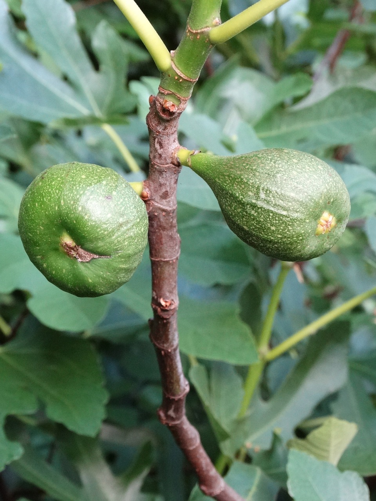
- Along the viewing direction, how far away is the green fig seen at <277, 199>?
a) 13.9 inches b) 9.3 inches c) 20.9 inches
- b) 9.3 inches
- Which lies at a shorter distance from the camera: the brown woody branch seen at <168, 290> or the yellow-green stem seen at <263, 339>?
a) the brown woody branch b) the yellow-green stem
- a) the brown woody branch
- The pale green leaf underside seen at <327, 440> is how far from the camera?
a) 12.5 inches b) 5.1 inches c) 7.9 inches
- a) 12.5 inches
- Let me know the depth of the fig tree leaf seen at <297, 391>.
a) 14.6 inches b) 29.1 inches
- a) 14.6 inches
